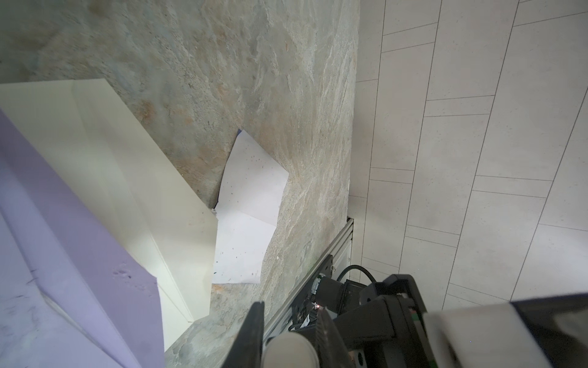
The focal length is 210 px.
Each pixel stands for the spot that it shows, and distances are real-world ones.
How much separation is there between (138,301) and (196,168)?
113 mm

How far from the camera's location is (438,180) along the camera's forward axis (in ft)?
1.884

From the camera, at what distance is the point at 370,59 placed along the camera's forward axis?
586 millimetres

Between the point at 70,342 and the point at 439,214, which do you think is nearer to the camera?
the point at 70,342

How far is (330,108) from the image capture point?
44.9 cm

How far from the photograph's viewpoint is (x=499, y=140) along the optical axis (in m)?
0.487

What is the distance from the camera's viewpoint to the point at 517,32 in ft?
1.413

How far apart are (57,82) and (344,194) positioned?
602 mm

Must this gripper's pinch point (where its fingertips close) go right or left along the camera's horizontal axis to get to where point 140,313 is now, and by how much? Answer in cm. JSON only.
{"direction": "left", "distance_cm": 10.4}

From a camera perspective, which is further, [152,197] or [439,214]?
[439,214]

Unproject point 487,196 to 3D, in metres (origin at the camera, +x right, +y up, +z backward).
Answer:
(0.525, -0.001, -0.526)

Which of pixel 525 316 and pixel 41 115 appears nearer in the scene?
pixel 525 316

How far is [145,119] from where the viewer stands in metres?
0.162

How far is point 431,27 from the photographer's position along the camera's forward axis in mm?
500

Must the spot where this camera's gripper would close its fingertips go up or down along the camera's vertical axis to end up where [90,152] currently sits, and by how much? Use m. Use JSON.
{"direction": "up", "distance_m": 0.078}

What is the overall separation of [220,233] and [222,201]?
0.036 metres

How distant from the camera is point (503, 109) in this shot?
1.544 ft

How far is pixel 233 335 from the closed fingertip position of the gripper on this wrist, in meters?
0.244

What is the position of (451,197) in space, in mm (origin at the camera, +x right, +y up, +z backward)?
(466, -4, -569)

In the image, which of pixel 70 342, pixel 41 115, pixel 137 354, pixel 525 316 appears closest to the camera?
pixel 525 316

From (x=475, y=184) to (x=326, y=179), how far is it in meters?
0.402

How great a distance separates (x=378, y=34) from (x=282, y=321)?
0.708 meters

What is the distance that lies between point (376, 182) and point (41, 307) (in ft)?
2.351

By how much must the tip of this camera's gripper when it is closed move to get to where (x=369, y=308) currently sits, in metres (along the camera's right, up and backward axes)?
(0.056, -0.017, -0.037)

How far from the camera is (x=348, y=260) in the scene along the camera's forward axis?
76.5cm

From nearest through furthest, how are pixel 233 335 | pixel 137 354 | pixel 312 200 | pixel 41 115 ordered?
pixel 41 115, pixel 137 354, pixel 233 335, pixel 312 200

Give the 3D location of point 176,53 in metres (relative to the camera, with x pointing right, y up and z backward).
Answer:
(-0.091, 0.113, -0.174)
